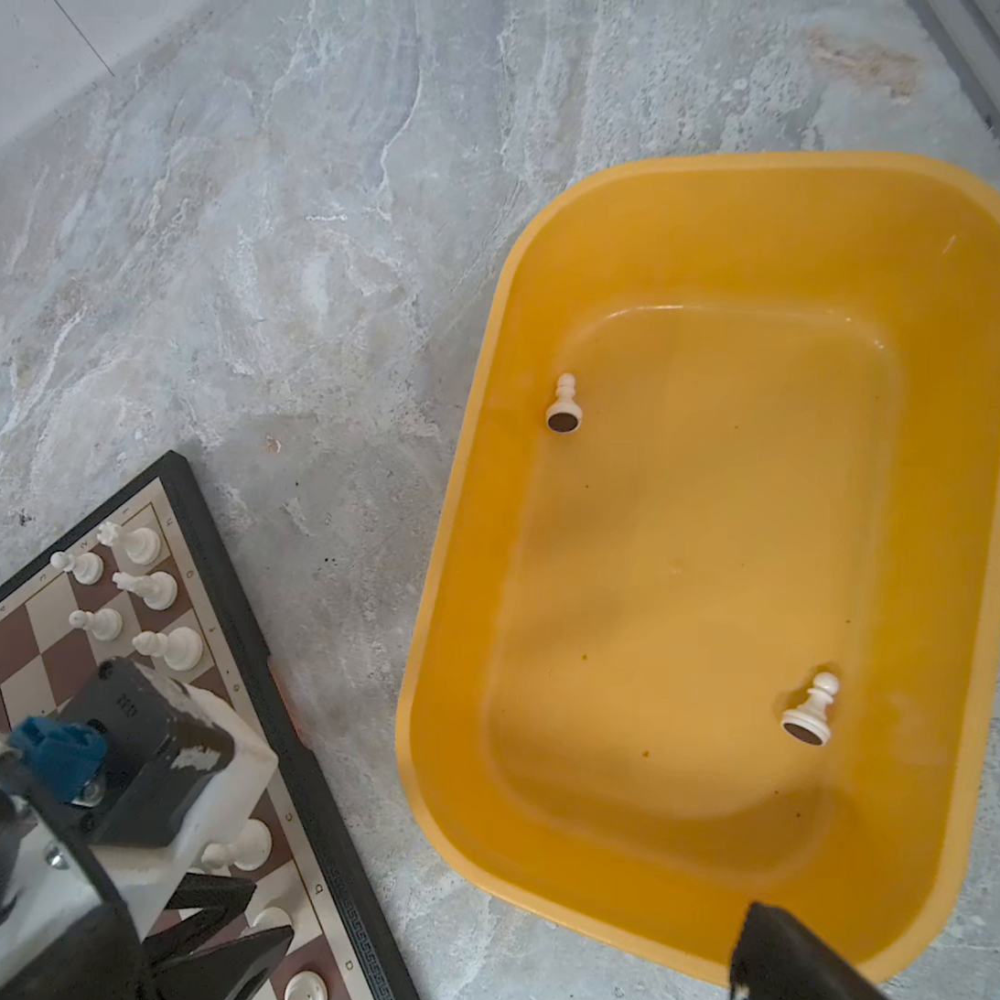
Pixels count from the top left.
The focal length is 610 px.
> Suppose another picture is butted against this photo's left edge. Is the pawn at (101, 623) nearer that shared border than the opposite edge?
Yes
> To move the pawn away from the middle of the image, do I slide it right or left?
Left
